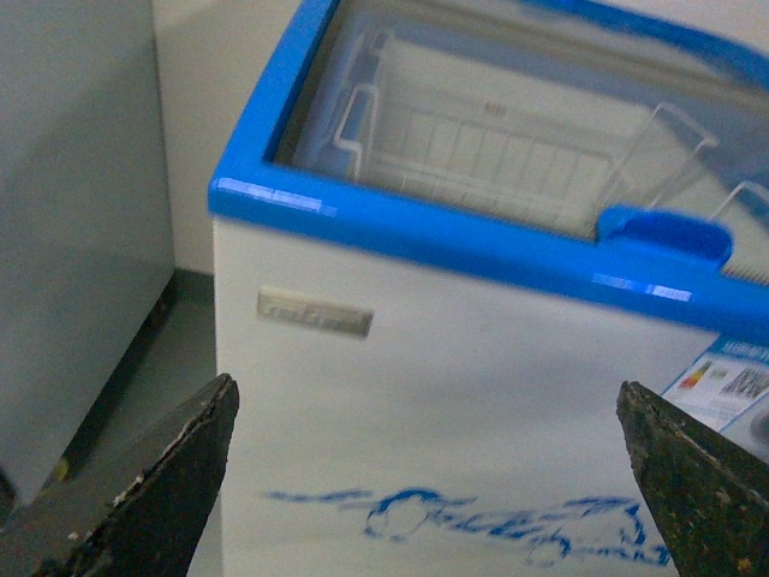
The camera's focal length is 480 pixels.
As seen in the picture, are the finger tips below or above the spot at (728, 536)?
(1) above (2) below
1
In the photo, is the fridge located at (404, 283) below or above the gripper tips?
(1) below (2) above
2
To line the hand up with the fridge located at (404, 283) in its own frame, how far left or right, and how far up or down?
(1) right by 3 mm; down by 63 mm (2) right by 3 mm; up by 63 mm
1
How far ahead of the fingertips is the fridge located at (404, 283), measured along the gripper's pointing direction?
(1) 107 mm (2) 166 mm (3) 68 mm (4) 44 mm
2
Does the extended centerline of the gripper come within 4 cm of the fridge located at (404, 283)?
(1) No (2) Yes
1
